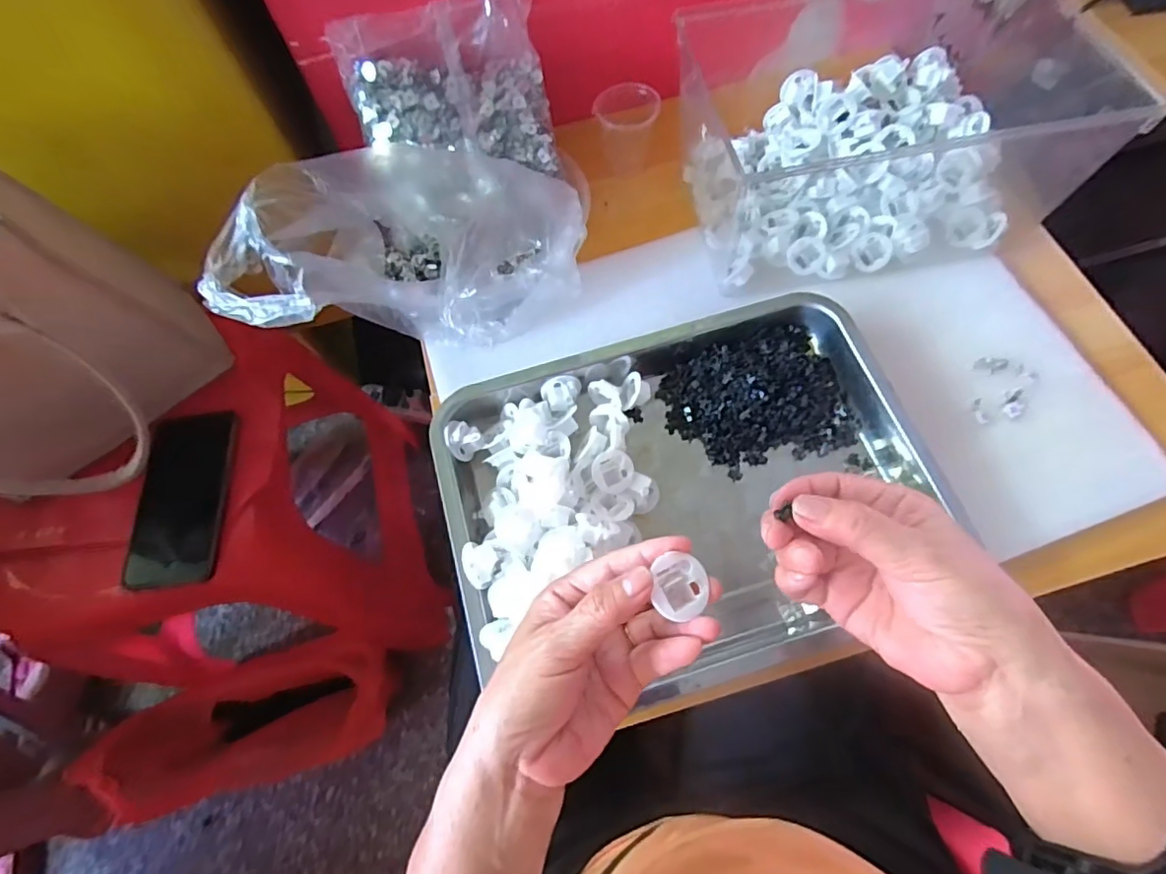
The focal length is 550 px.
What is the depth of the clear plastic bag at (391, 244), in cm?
47.1
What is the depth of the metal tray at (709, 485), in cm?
45.2
